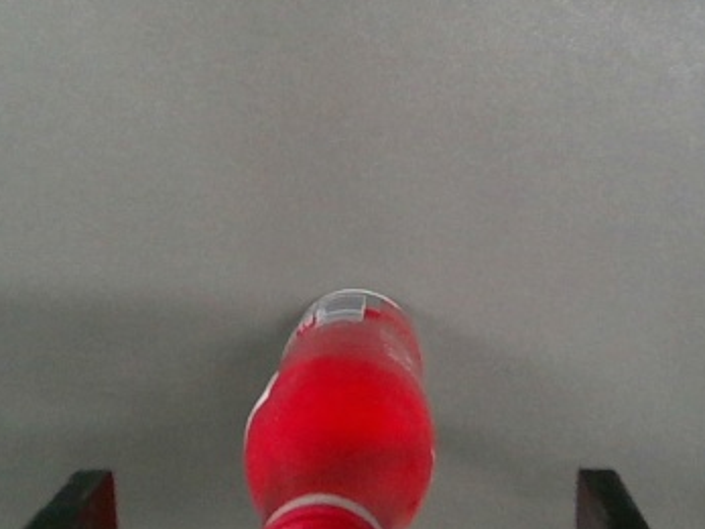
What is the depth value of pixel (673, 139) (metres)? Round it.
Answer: 0.31 m
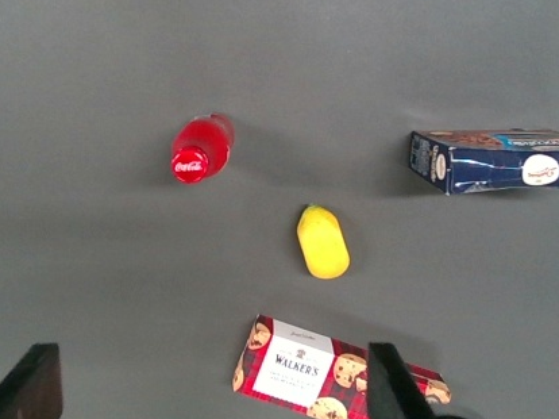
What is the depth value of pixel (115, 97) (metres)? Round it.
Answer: 0.55 m
